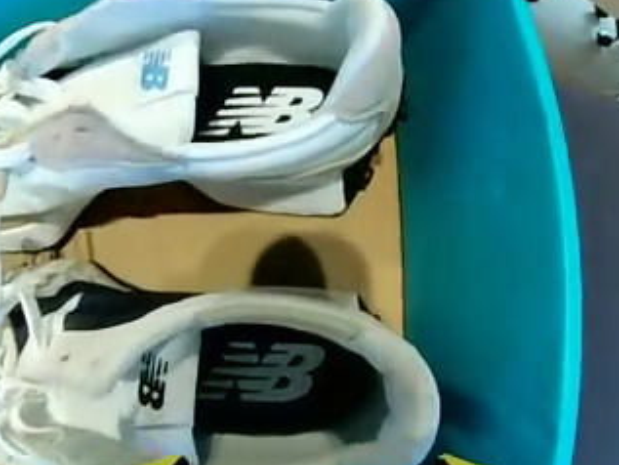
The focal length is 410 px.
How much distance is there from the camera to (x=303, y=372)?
184 millimetres

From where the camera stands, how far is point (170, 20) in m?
0.158

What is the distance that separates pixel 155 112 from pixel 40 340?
0.097 metres

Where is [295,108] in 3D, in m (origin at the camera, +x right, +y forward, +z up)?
(-0.007, 0.199, 0.062)

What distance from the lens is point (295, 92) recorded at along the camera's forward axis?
0.661 ft

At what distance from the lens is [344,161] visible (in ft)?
0.597

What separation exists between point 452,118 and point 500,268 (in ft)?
0.260

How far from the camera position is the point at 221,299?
14.3 centimetres

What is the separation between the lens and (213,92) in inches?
7.81

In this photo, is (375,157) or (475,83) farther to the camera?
(375,157)

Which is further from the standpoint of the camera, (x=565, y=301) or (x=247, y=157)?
(x=247, y=157)

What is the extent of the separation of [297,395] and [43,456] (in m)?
0.118

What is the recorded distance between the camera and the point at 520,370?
12.9 centimetres

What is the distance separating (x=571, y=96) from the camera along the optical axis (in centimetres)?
30.6

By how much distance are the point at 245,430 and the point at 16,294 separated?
0.391 feet

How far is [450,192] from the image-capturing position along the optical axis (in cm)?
18.9

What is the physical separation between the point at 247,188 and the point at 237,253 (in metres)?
0.041

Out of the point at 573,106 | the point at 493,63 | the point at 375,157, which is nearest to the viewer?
the point at 493,63

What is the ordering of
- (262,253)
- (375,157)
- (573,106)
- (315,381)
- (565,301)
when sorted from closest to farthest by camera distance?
(565,301), (315,381), (262,253), (375,157), (573,106)

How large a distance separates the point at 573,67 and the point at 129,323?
1.847 meters

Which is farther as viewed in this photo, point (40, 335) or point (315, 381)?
point (315, 381)

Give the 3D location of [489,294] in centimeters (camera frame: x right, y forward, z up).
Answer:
(7.2, 15.3, -2.3)

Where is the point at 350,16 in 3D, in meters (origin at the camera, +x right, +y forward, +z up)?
(0.015, 0.139, 0.082)
